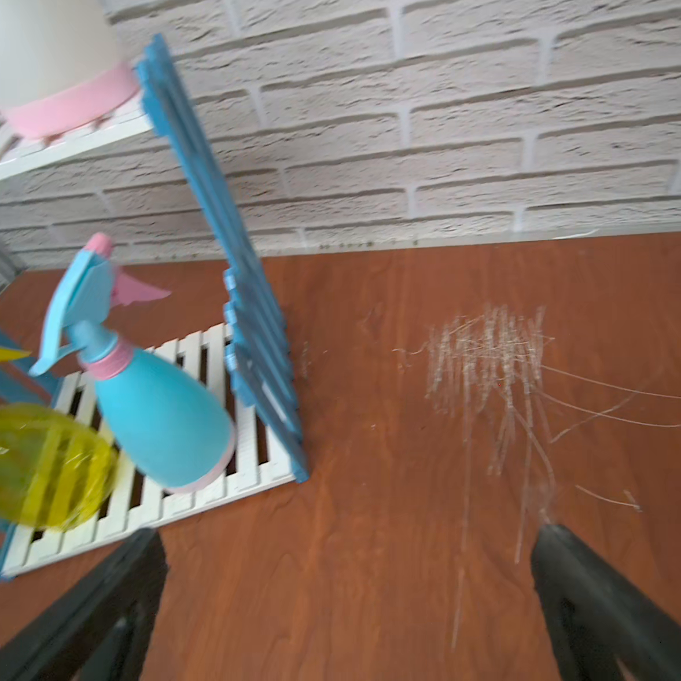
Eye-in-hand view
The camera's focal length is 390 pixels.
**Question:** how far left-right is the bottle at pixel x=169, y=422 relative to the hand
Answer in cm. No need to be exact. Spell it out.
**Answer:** left by fifteen centimetres

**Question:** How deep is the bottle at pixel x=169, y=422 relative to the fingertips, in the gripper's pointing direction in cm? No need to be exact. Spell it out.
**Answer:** nineteen centimetres

